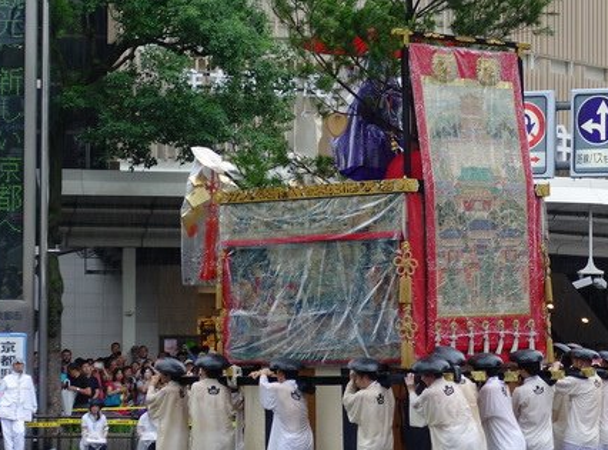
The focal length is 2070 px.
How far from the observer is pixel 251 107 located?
34286mm

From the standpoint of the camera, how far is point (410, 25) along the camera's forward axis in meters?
21.8

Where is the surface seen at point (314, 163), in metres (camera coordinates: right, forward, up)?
(0.12, 23.59, 0.70)

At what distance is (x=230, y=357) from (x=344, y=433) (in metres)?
1.71

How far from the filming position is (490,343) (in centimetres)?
1946

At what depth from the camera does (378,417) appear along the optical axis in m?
18.2

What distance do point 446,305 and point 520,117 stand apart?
2.18 metres

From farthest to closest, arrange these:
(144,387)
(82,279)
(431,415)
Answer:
(82,279), (144,387), (431,415)

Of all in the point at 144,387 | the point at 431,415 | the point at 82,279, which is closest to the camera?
the point at 431,415

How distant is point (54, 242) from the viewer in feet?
115

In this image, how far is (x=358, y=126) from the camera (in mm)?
21364

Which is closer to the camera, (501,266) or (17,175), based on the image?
(501,266)

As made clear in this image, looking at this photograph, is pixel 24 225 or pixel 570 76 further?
pixel 570 76

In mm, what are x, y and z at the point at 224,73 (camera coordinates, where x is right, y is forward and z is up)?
(-1310, 34253, 2502)

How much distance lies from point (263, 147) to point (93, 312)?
14122 mm

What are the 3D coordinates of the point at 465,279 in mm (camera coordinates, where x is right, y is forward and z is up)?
(1503, 19202, -504)

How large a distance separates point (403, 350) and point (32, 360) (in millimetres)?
14610

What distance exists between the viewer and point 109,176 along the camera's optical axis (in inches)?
1570

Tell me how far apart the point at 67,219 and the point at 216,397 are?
21786mm

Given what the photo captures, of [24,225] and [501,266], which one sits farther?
[24,225]

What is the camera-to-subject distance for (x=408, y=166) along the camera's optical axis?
63.1ft

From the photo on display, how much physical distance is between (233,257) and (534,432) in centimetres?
360

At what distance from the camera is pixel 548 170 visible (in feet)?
98.5
